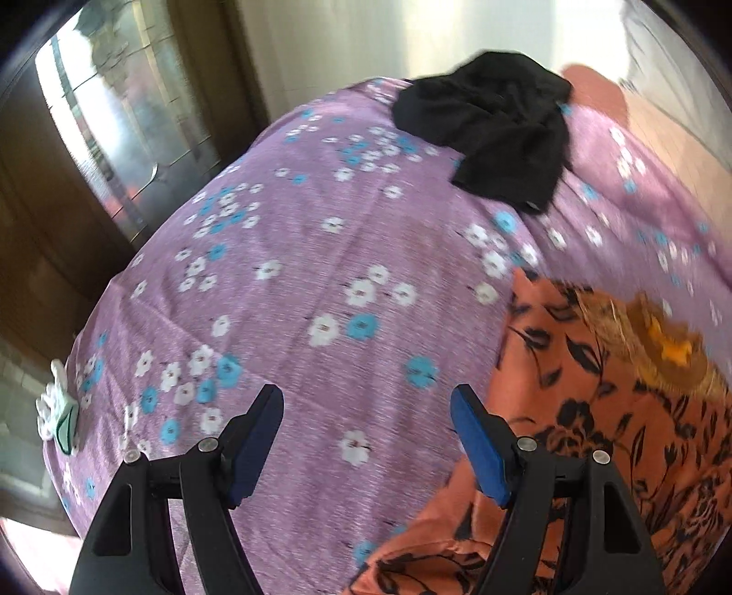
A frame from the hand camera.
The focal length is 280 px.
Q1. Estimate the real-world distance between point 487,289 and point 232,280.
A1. 23.0 cm.

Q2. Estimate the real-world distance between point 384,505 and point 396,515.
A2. 1.0 cm.

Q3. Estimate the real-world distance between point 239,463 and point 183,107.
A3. 84.5 cm.

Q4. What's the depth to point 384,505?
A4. 13.7 cm.

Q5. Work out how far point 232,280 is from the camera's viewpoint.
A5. 24.6 cm.

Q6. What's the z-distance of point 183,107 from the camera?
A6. 47.0 cm.

